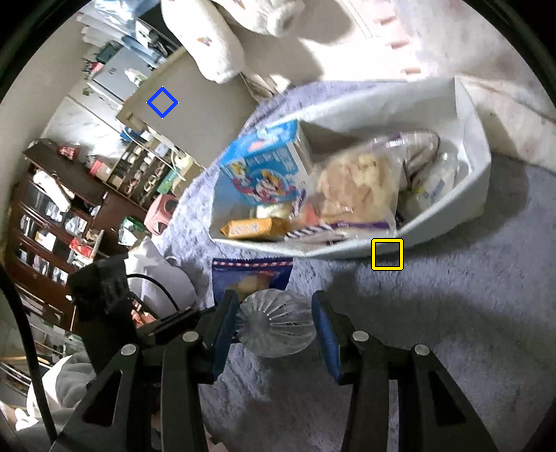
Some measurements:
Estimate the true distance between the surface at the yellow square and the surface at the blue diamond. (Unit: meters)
0.81 m
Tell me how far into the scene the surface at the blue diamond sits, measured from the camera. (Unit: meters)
0.57 m
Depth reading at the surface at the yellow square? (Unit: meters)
0.23 m
